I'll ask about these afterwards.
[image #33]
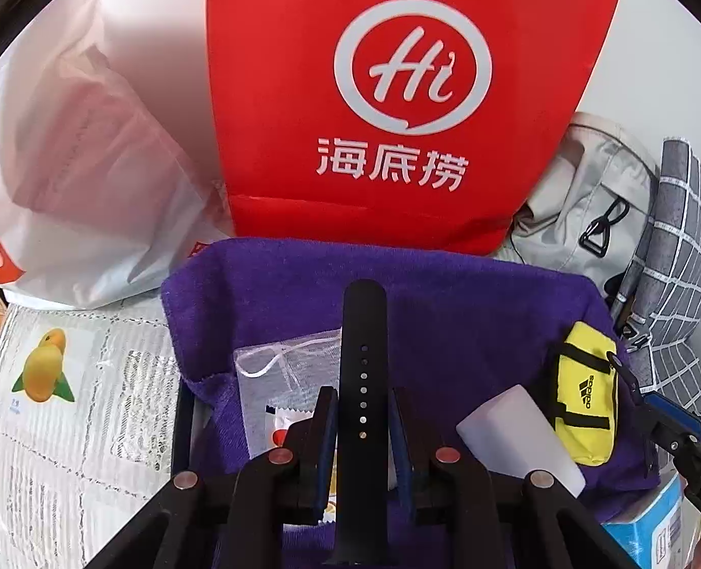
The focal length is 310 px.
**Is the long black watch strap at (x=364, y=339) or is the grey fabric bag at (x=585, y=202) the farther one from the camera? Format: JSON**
{"estimate": "grey fabric bag"}

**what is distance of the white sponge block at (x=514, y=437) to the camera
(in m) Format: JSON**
{"estimate_m": 0.129}

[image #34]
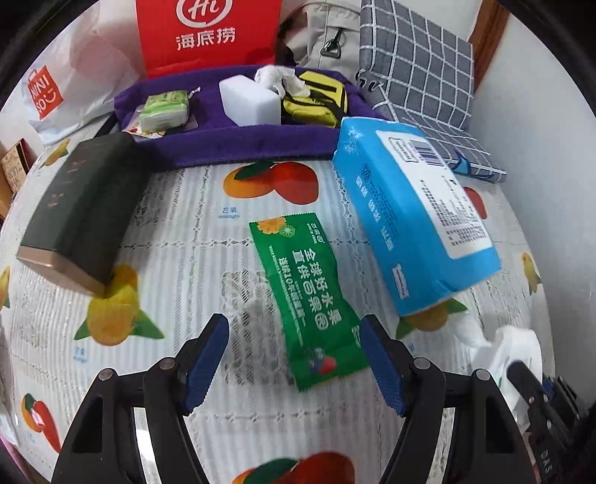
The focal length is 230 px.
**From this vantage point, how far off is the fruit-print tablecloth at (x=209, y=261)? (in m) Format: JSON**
{"estimate_m": 0.156}

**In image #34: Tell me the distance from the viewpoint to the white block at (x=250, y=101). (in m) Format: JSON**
{"estimate_m": 0.172}

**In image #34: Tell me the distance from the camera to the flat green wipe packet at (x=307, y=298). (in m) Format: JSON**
{"estimate_m": 0.147}

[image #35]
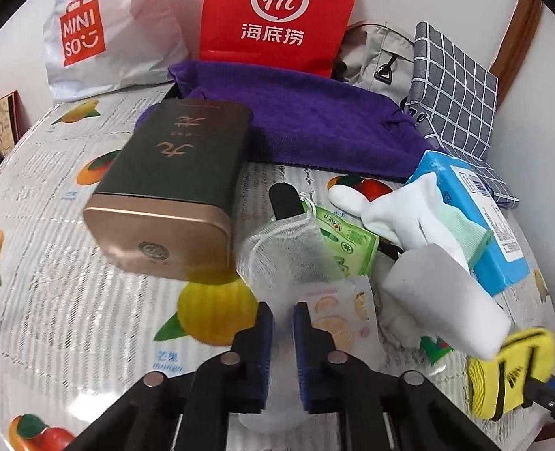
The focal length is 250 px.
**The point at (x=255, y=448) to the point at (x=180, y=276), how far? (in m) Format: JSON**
{"estimate_m": 0.109}

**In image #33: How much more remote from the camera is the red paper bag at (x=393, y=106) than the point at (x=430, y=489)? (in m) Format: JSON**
{"estimate_m": 0.091}

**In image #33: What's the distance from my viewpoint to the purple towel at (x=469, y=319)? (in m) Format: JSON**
{"estimate_m": 0.228}

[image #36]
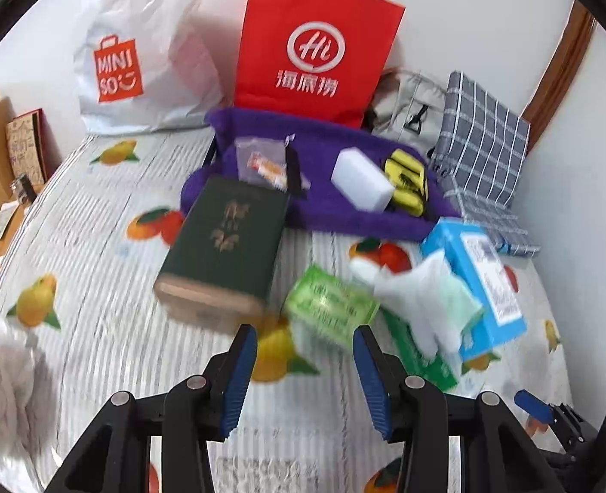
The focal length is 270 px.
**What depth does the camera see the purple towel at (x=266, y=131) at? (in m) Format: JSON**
{"estimate_m": 0.384}

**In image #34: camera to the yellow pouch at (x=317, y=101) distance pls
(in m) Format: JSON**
{"estimate_m": 0.225}

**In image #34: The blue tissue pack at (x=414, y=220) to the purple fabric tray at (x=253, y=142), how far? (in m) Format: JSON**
{"estimate_m": 0.144}

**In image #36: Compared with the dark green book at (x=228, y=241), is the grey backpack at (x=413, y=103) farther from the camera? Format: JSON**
{"estimate": true}

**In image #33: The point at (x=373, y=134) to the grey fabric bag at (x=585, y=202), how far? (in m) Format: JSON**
{"estimate_m": 0.204}

